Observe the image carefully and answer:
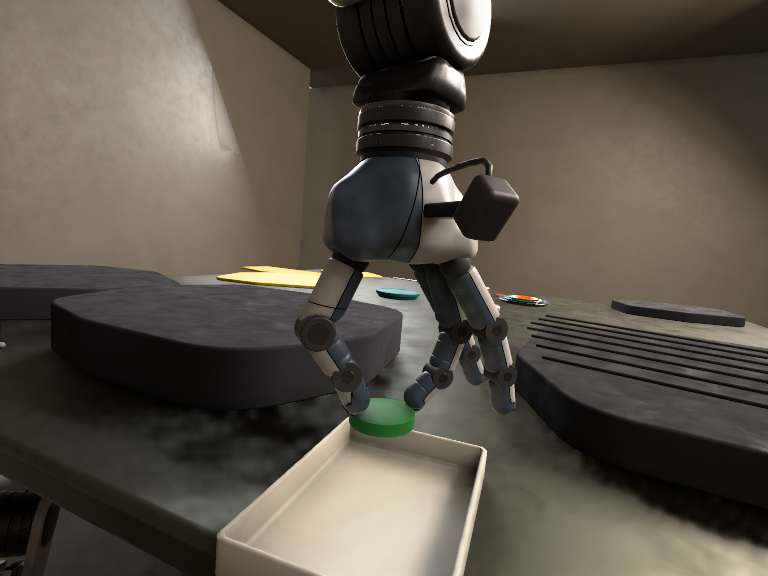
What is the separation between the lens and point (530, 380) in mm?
525

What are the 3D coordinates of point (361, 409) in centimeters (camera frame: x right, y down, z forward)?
(-1.4, 7.7, 26.0)

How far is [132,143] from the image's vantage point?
7.456 ft

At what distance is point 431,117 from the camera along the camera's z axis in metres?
0.229

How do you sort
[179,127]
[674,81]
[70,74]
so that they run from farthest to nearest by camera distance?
[674,81]
[179,127]
[70,74]

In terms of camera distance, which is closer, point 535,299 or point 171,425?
point 171,425

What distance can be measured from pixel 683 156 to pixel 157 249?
362.6cm

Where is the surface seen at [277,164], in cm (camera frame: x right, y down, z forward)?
(-88.1, -102.2, 340.4)

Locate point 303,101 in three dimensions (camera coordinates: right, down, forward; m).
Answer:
(-0.708, -1.641, 3.620)

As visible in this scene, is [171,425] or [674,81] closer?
[171,425]

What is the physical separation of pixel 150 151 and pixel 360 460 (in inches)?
102.04

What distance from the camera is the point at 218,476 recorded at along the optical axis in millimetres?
322

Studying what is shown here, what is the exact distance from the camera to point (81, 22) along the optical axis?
1975 millimetres

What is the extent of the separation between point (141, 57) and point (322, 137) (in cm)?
200.1

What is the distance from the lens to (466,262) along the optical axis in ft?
0.811

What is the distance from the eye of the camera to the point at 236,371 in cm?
43.3

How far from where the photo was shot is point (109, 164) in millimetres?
2174

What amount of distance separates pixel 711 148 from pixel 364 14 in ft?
11.879

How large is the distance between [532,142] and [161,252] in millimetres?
2869

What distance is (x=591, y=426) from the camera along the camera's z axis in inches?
15.75

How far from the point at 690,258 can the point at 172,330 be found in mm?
3528

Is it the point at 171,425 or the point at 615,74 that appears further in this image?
the point at 615,74

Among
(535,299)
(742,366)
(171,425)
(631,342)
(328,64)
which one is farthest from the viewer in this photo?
(328,64)
